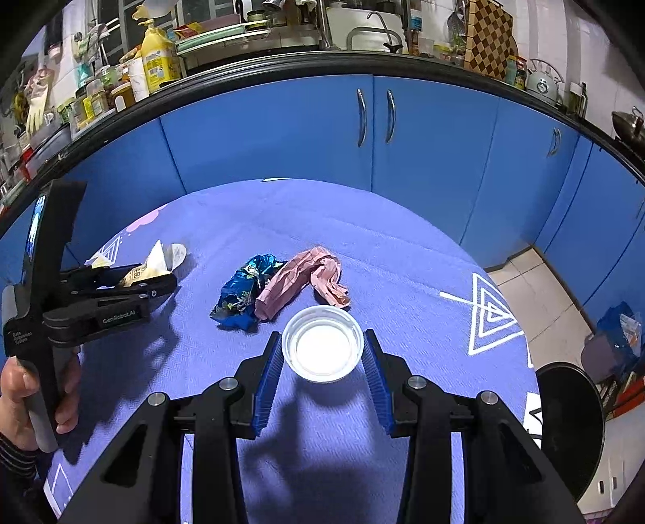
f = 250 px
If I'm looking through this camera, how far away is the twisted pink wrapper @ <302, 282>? 20.4 centimeters
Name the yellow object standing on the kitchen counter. A plastic bottle with a label
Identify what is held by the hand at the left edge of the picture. A black hand-held gripper device
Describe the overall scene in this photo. A wide-angle view of a kitchen shows a round table covered with a purple-blue cloth, with crumpled items and a round white object on it. Black gripper jaws with blue pads reach in from the bottom, and a hand holds another black device at the left. Behind the table are blue cabinets under a dark, cluttered countertop, with a tiled floor to the right.
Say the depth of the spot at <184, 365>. 16.5 centimeters
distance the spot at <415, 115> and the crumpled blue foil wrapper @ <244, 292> 47.1 centimeters
